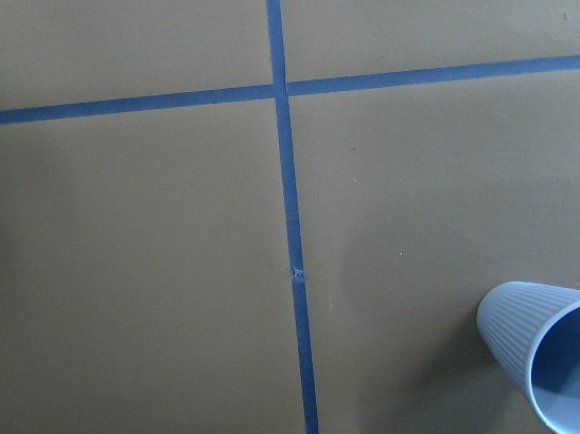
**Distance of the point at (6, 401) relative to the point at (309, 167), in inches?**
Roughly 11.2 inches in a straight line.

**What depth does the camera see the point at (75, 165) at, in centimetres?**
35.5 centimetres, roughly.

